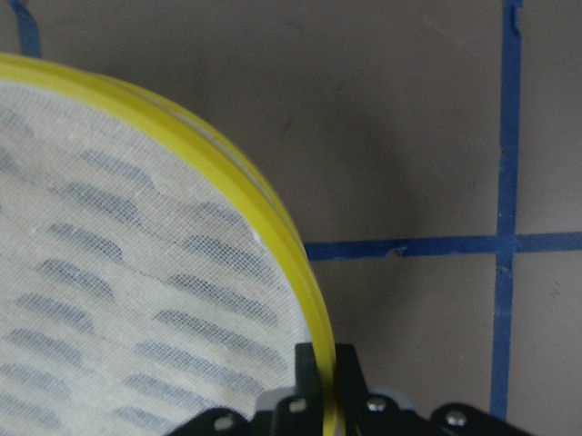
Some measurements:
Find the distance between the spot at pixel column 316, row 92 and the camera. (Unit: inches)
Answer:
8.2 inches
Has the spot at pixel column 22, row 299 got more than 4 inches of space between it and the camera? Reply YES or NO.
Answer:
YES
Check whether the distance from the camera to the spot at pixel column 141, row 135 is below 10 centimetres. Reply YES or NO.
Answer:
NO
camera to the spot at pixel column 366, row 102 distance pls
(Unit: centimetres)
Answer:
21.0 centimetres
